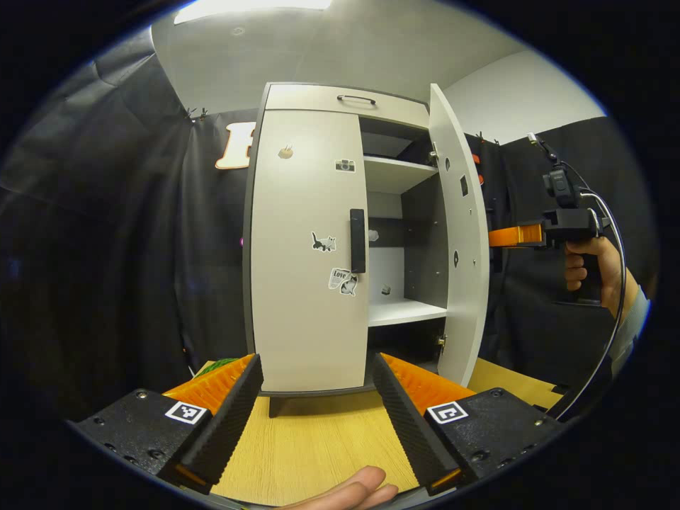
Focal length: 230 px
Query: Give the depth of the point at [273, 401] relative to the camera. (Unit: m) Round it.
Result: Close to 0.53 m.
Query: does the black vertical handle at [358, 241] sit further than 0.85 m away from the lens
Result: No
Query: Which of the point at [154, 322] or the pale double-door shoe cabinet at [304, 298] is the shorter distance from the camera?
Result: The closer one is the pale double-door shoe cabinet at [304, 298].
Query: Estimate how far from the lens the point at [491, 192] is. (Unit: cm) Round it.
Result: The depth is 91 cm.
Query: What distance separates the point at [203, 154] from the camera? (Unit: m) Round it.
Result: About 0.77 m from the camera.
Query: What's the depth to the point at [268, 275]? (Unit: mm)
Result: Somewhere near 428 mm.
